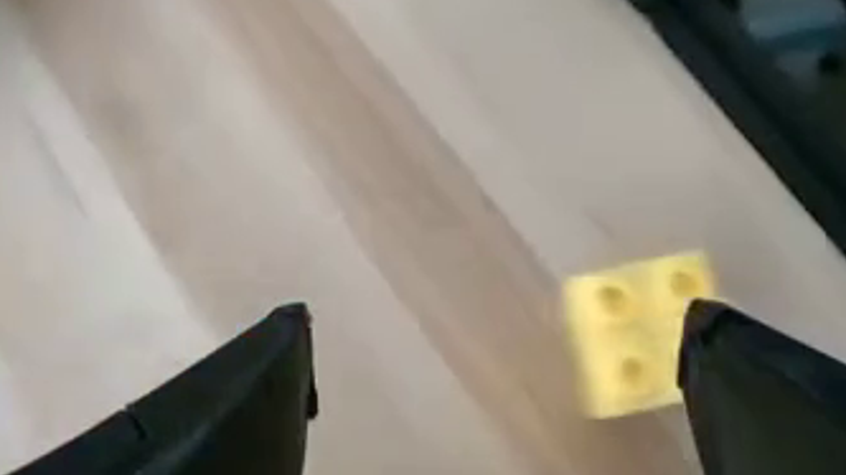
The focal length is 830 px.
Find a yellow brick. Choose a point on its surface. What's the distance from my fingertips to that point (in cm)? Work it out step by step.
Where the fingertips would meet: at (503, 338), depth ≈ 11.0 cm
Yellow brick: at (626, 301), depth ≈ 19.3 cm
Ahead = object depth - fingertip depth = 19.3 - 11.0 = 8.3 cm
Right of the fingertips ≈ 3.7 cm
Down from the fingertips ≈ 0.6 cm
Straight-line distance = √(ahead² + right² + down²) = √(8.3² + 3.7² + 0.6²) = 9.1 cm
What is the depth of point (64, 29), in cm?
22.9
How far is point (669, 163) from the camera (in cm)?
21.6
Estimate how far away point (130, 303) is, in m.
0.208
